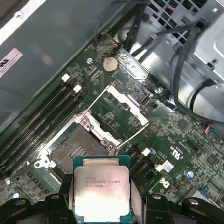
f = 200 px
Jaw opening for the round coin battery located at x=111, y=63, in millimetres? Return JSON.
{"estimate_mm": 21}
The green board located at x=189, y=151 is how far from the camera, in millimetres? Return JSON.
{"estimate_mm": 251}
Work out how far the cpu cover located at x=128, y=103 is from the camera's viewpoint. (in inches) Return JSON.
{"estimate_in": 10.1}
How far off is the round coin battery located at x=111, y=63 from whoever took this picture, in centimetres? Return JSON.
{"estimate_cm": 25.6}
